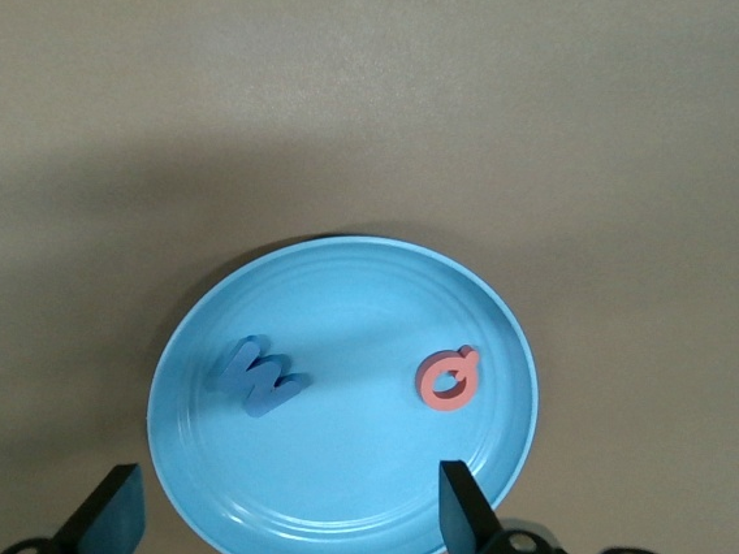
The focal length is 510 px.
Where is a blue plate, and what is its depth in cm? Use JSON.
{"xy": [349, 492], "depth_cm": 28.9}
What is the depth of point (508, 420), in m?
0.272
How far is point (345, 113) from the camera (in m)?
0.234
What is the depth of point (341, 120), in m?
0.235
